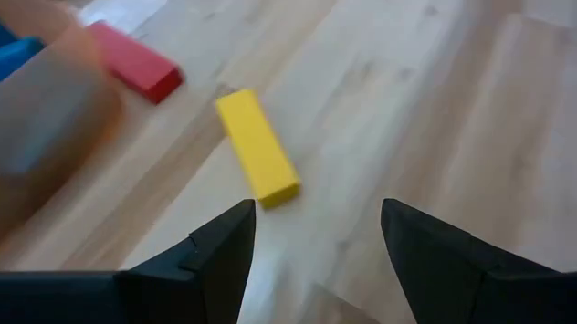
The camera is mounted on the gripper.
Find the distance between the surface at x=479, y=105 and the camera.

The camera is 19.6 cm from the surface at x=479, y=105.

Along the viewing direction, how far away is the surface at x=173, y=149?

It's 18.9 cm away.

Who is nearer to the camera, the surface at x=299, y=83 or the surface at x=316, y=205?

The surface at x=316, y=205 is nearer.

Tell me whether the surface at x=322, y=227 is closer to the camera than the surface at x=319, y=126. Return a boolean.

true

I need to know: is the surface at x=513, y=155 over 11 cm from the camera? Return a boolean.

true

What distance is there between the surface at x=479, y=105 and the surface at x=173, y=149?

roughly 20.3 cm

